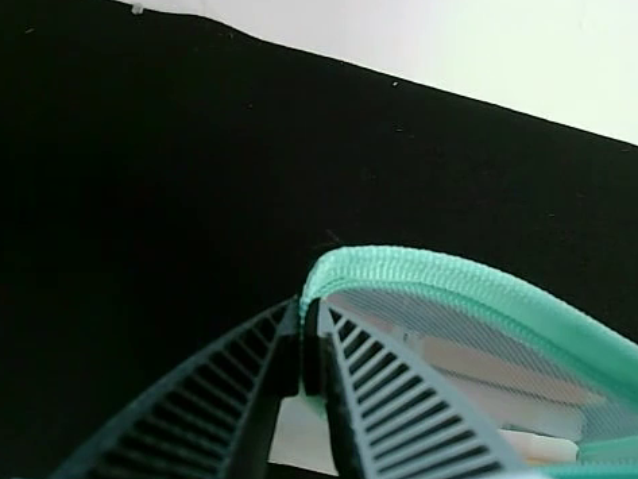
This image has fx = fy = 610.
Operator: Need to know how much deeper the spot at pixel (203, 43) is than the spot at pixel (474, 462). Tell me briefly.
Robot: Close to 195mm.
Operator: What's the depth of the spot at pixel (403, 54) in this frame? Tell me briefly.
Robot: 287mm, roughly.
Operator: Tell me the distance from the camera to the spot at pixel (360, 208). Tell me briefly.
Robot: 266mm, roughly.
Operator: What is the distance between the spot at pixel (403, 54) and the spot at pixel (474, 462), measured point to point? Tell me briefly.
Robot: I'd say 235mm.
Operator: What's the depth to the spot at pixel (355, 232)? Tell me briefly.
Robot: It's 264mm away.
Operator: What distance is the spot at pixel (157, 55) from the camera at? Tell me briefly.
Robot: Estimated at 276mm.
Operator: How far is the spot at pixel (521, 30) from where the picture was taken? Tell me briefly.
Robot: I'd estimate 293mm.
